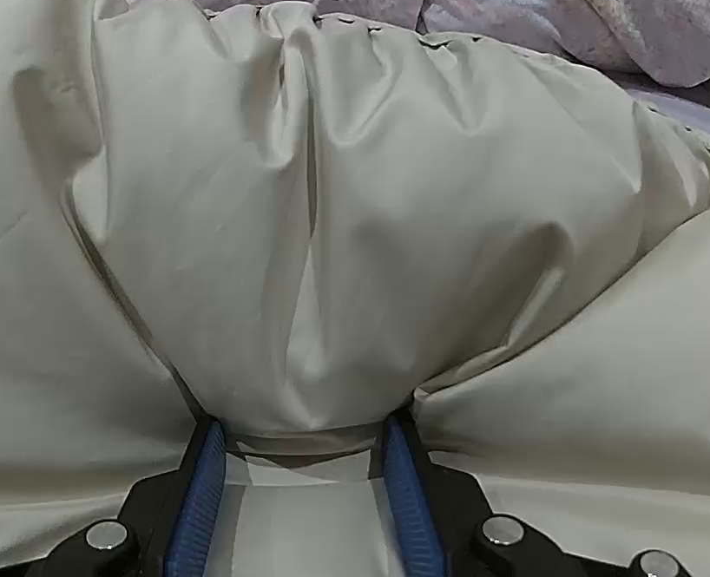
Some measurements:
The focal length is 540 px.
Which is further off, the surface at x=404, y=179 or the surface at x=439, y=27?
the surface at x=439, y=27

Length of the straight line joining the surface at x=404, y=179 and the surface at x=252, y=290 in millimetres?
35 millimetres

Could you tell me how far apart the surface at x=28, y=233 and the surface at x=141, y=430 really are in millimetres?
48 millimetres

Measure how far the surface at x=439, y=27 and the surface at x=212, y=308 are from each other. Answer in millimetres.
264 millimetres

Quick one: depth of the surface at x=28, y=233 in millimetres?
90 millimetres

